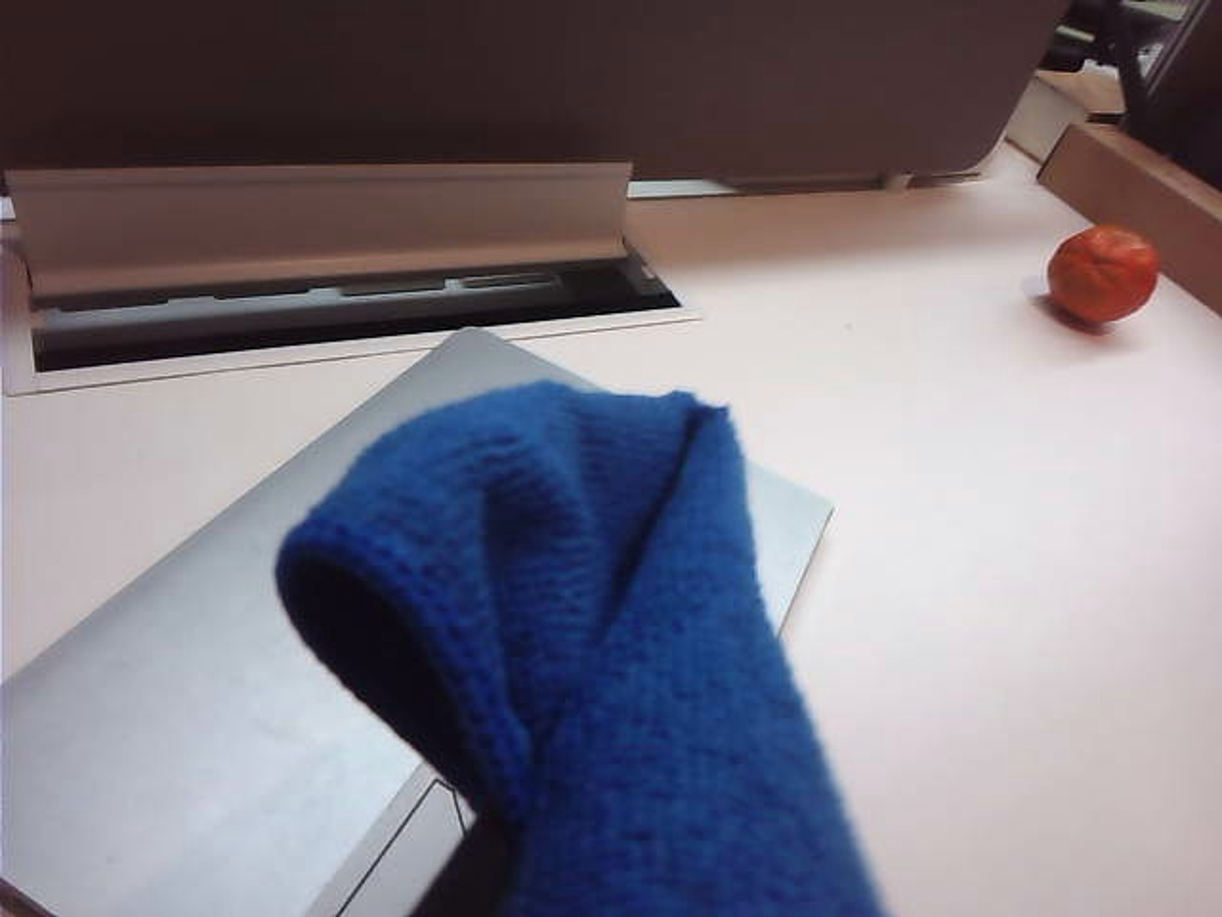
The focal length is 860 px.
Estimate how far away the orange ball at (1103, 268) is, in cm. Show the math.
Real span ≈ 7.3 cm
Edges: (1103, 226), (1103, 321)
Span in the image = 321 − 226 = 95 px
Distance from the camera = focal length × real span / span in the image = 860 × 7.3 / 95 = 66.1 cm
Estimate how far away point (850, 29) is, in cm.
63.8
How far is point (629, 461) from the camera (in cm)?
12.8
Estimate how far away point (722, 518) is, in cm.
12.8
